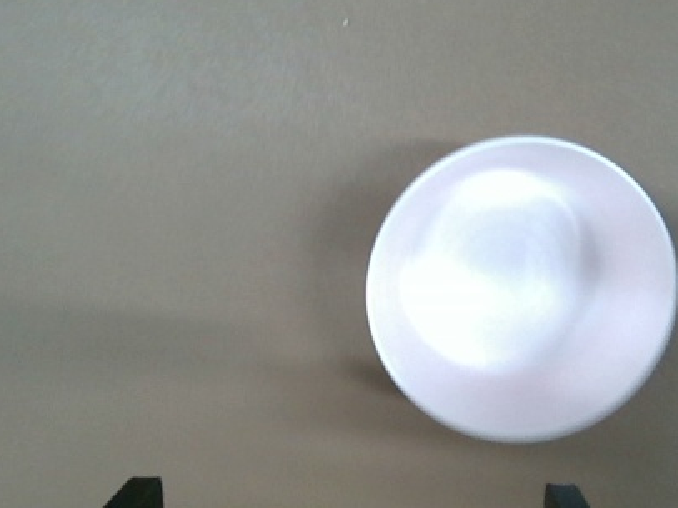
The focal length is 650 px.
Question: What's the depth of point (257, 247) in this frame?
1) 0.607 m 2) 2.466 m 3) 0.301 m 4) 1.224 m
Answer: 3

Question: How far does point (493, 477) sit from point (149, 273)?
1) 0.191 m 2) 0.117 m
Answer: 1

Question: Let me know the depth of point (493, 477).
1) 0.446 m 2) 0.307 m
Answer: 2

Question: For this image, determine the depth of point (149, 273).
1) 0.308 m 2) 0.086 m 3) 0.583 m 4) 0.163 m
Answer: 1

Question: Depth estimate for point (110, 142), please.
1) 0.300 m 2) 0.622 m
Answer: 1

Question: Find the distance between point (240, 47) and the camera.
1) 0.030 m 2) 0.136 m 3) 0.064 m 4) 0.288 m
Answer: 4

